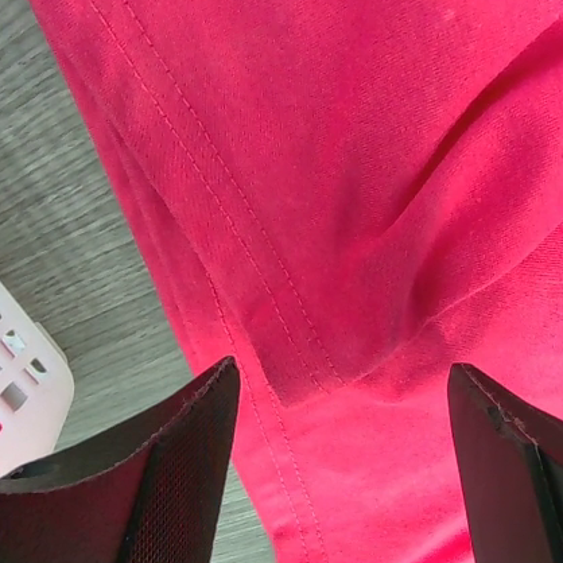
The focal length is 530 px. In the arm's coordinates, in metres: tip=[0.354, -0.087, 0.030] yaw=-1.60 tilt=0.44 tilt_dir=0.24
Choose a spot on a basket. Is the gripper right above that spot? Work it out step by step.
Basket: at (0, 383)
Spot straight below the gripper: (348, 368)
Offset right in the image: about -0.091 m
Offset up in the image: about 0.001 m
Image right, in the arm's axes = (cos(yaw), sin(yaw)) = (cos(-1.60), sin(-1.60)) = (-0.029, -1.000)
Image up, in the arm's axes = (-sin(yaw), cos(yaw)) = (1.000, -0.029)
Move = offset right * image right + offset up * image up = -0.091 * (-0.029, -1.000) + 0.001 * (1.000, -0.029) = (0.004, 0.091) m
New position = tip + move = (0.354, -0.087) + (0.004, 0.091) = (0.358, 0.004) m
Length of the move = sqrt(0.004^2 + 0.091^2) = 0.091 m
Lined up (within 0.02 m)? 0.091 >= 0.02, so no
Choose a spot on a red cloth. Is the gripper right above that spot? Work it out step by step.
Red cloth: at (383, 182)
Spot straight below the gripper: (348, 368)
Offset right in the image: about 0.007 m
Offset up in the image: about 0.053 m
Image right, in the arm's axes = (cos(yaw), sin(yaw)) = (cos(-1.60), sin(-1.60)) = (-0.029, -1.000)
Image up, in the arm's axes = (-sin(yaw), cos(yaw)) = (1.000, -0.029)
Move = offset right * image right + offset up * image up = 0.007 * (-0.029, -1.000) + 0.053 * (1.000, -0.029) = (0.053, -0.009) m
New position = tip + move = (0.354, -0.087) + (0.053, -0.009) = (0.407, -0.096) m
Length of the move = sqrt(0.053^2 + (-0.009)^2) = 0.054 m
Lined up (within 0.02 m)? 0.054 >= 0.02, so no
